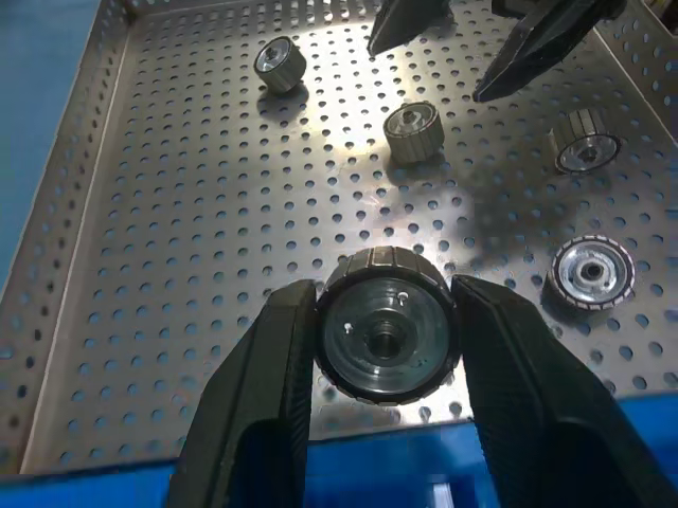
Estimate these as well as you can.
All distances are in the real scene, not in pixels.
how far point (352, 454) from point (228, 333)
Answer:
117 mm
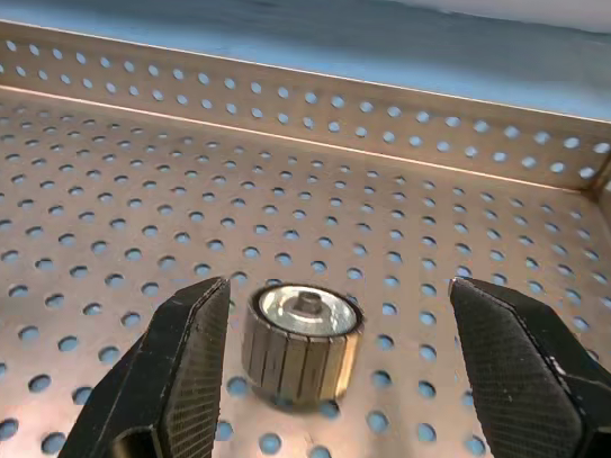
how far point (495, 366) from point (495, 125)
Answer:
191 mm
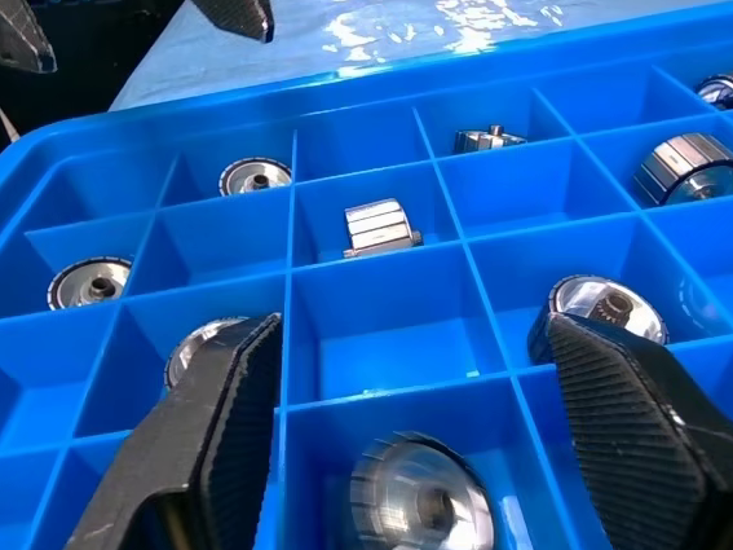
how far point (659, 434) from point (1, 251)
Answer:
202 mm
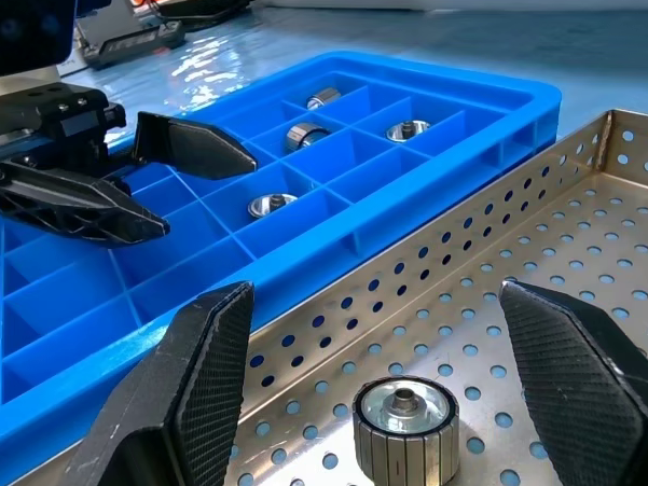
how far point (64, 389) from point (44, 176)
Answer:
82 mm
